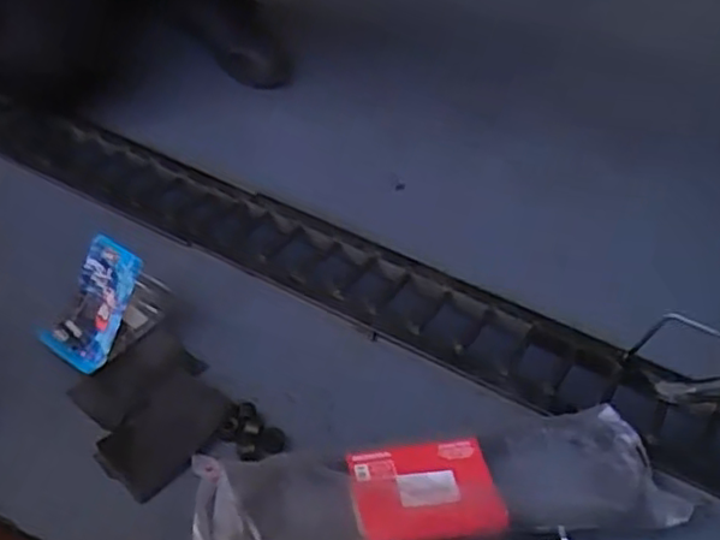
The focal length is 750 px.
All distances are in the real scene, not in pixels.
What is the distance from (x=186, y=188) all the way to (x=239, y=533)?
0.533m

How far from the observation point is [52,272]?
79.5 centimetres

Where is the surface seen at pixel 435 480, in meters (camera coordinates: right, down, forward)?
(0.065, 0.181, 0.642)

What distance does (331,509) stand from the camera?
601 millimetres

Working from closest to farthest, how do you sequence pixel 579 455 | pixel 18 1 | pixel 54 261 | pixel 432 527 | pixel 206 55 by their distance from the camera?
pixel 432 527, pixel 579 455, pixel 54 261, pixel 18 1, pixel 206 55

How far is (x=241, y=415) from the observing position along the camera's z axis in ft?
2.258

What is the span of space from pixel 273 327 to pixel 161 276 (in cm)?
14.1

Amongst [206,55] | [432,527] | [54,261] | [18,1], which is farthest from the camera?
[206,55]

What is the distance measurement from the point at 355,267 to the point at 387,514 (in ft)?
1.204

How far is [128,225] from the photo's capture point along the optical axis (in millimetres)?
872

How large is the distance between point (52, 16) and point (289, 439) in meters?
0.683

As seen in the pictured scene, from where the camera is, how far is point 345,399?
72.7cm

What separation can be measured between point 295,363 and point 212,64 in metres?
0.553

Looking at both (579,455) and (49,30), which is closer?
(579,455)

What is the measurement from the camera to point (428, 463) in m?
0.651

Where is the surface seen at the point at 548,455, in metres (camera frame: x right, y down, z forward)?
(0.172, 0.169, 0.680)

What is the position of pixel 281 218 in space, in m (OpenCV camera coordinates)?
(-0.098, -0.064, 0.943)

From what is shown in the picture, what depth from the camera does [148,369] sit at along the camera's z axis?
0.723 meters

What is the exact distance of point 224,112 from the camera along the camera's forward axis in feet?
3.696

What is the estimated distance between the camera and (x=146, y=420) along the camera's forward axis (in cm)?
68.0

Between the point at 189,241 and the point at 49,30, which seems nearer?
the point at 189,241

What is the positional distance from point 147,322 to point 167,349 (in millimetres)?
46

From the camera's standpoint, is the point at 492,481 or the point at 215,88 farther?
the point at 215,88
